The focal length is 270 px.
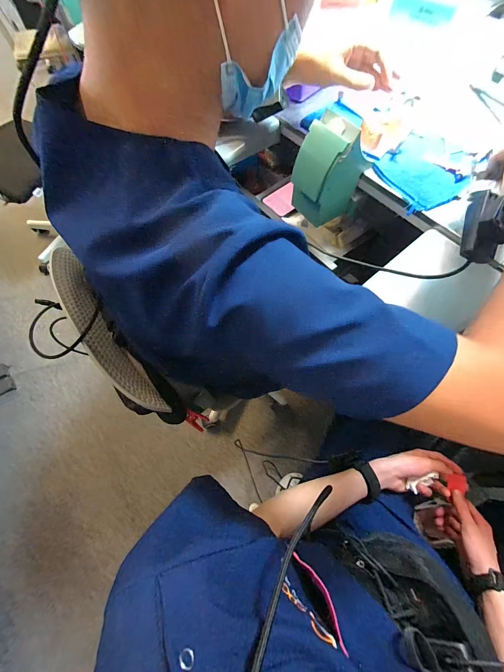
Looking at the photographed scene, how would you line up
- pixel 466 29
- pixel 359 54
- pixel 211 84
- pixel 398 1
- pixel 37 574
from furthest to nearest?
pixel 37 574 > pixel 398 1 > pixel 466 29 > pixel 359 54 > pixel 211 84

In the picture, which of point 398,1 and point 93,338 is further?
point 398,1

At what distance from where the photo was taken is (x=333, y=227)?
55.9 cm

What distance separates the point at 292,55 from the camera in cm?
23.9

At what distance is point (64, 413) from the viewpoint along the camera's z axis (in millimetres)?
937

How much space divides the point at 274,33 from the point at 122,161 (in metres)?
0.153

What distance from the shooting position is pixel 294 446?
100.2 centimetres

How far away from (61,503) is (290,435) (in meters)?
0.759

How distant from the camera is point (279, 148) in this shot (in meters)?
0.645

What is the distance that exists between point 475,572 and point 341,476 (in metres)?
0.247

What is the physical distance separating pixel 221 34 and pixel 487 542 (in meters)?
0.757

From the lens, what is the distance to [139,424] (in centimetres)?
97.5

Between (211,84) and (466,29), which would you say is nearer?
(211,84)

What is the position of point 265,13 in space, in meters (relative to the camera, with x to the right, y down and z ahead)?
(0.010, -0.234, 0.197)

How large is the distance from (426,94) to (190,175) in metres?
0.590

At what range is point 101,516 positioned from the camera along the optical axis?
2.797ft

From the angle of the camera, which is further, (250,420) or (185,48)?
(250,420)

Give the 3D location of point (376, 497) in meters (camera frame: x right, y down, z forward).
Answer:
(0.227, 0.295, 0.495)

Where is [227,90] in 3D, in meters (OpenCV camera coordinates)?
(-0.022, -0.215, 0.239)

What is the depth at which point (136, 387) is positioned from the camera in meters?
0.404

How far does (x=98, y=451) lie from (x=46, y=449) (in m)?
0.159

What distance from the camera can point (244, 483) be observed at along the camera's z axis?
873mm

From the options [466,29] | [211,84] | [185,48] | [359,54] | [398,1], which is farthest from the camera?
[398,1]
